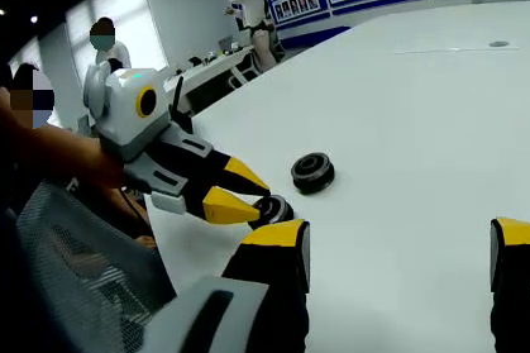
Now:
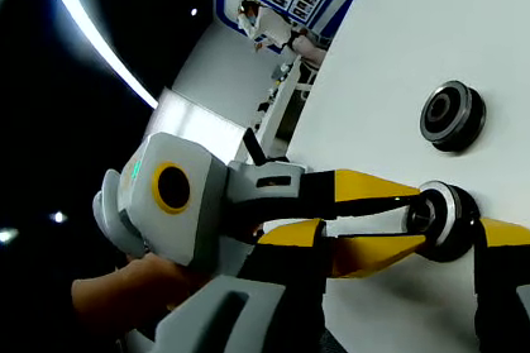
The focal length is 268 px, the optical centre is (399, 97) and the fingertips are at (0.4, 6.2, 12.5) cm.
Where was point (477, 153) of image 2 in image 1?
[311, 199]
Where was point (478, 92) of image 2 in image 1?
[334, 169]
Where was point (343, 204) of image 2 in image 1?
[226, 172]
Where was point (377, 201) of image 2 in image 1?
[246, 181]
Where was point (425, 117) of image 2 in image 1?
[298, 163]
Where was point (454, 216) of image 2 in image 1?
[279, 217]
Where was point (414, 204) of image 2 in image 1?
[264, 199]
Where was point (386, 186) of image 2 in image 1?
[255, 178]
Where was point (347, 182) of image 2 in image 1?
[235, 165]
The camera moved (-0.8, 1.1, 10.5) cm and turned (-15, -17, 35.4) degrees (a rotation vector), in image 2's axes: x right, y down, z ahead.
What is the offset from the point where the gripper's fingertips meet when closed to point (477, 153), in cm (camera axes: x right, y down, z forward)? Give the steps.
Same point in image 1: (311, 199)
Lens distortion: too large to triangulate
Estimated depth ≈ 14.9 cm
Right of the camera ≈ 4.5 cm
Down from the camera ≈ 3.3 cm
Offset = (right, down, depth) - fingertips = (4.5, 3.3, 14.9) - (0.4, 6.2, 12.5) = (4.1, -2.9, 2.4) cm
Between the fingers? no
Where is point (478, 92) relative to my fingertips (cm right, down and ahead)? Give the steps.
Same point in image 1: (334, 169)
Lens distortion: too large to triangulate
Estimated depth ≈ 17.2 cm
Right of the camera = (x - centre x) · depth / focal length = (478 - 399) · 17.2 / 268 = 5.1 cm
Down from the camera = (y - centre y) · depth / focal length = (92 - 97) · 17.2 / 268 = -0.3 cm
Offset = (right, down, depth) - fingertips = (5.1, -0.3, 17.2) - (0.4, 6.2, 12.5) = (4.7, -6.5, 4.7) cm
Between the fingers? no
